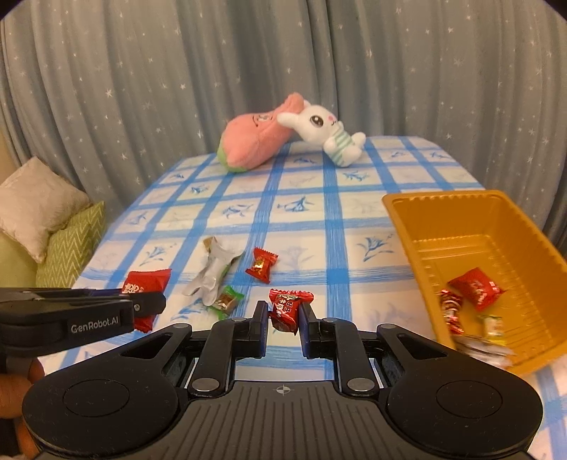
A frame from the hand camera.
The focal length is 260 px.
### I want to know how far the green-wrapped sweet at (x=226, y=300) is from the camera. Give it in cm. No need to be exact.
30cm

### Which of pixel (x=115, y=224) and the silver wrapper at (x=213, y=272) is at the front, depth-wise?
The silver wrapper at (x=213, y=272)

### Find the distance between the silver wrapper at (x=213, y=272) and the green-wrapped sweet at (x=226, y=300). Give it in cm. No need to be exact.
5cm

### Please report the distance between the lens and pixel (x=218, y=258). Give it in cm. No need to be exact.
35cm

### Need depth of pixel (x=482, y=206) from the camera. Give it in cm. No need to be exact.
31cm

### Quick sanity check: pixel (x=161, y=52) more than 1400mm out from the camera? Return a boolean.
False

